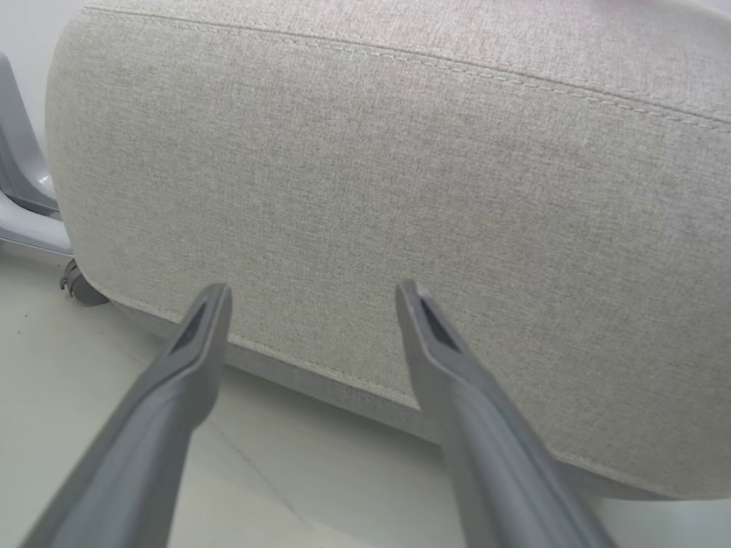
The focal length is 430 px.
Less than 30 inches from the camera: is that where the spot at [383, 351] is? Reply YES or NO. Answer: YES
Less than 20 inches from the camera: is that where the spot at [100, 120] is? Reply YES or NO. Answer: YES
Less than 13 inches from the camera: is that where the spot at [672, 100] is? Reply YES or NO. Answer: YES
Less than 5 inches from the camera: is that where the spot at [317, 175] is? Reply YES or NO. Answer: NO
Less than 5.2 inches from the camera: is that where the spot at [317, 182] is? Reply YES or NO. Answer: NO
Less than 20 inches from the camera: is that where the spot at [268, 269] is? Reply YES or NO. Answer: YES
